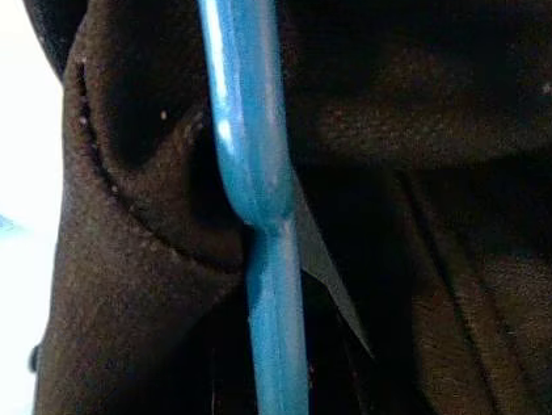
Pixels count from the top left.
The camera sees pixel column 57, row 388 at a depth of 7.1 cm.
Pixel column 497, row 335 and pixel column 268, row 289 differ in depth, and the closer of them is pixel column 268, row 289.
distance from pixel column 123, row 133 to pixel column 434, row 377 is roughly 6.9 cm
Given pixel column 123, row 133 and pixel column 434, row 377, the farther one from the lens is pixel column 434, row 377.
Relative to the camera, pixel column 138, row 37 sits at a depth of 5.9 cm.
